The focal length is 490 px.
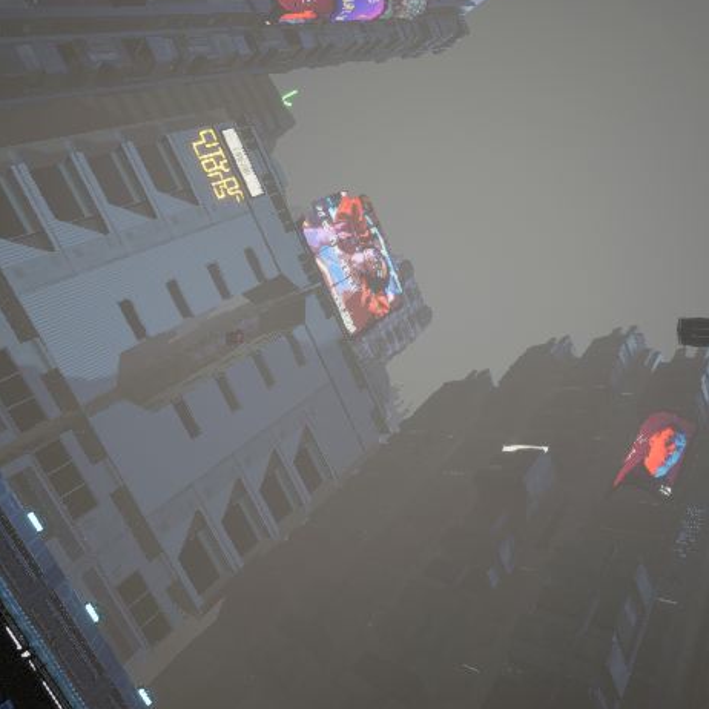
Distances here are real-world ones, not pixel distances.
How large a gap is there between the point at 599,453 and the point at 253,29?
229 ft

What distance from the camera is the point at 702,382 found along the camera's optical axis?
61.7 meters

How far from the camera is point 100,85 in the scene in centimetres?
5148

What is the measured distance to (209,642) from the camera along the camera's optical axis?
5907 cm

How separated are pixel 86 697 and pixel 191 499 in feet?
102

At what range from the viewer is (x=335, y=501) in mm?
72545

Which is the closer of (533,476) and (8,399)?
(8,399)

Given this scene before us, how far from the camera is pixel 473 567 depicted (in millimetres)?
49958

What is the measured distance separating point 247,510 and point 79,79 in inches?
2008

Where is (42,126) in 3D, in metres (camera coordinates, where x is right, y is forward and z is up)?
(-41.80, 61.70, 30.41)

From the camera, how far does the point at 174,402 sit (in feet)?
180

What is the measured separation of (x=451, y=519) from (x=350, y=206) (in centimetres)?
4792

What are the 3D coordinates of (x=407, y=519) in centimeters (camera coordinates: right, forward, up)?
(669, 6650, -2185)

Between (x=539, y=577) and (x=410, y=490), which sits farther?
(x=410, y=490)

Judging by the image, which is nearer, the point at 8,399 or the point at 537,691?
the point at 537,691

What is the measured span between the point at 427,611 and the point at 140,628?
28.9 metres

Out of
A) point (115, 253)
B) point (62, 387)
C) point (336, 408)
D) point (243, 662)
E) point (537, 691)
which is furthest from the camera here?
point (336, 408)

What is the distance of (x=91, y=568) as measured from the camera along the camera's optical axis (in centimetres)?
4664

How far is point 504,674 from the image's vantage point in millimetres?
42233

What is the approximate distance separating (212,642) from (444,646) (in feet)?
101

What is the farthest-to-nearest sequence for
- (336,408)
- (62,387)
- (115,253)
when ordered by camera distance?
1. (336,408)
2. (115,253)
3. (62,387)

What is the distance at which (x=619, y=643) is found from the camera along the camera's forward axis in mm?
39289

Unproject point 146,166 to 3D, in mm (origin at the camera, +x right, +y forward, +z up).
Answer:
(-24665, 55573, 22164)
